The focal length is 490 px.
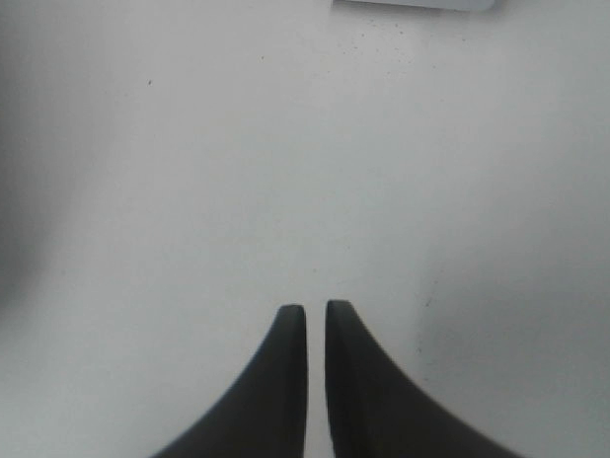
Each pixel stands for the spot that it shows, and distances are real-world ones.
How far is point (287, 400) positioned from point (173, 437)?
192 millimetres

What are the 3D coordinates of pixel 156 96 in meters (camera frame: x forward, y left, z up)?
(0.277, 0.084, 0.075)

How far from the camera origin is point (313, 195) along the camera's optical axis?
0.253 m

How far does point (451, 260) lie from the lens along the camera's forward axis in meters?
0.238

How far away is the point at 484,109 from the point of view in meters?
0.249

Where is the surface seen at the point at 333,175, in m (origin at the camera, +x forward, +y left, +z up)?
(0.254, -0.015, 0.028)

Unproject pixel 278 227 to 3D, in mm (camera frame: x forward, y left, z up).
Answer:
(253, 13, 1)

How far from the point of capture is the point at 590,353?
22.3cm

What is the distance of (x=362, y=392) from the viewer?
0.080 m

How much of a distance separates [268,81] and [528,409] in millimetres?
204

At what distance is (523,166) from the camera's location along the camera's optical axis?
9.48 inches

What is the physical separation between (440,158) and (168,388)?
0.176 m

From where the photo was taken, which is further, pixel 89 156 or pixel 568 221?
pixel 89 156

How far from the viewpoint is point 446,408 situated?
0.743 ft

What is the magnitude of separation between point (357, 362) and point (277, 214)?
0.553 feet

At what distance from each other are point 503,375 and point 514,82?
142mm

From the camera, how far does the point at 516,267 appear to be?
0.233 m

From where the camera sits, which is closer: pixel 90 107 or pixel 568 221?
pixel 568 221

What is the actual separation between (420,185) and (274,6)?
0.432 ft

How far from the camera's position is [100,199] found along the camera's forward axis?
27.2 centimetres
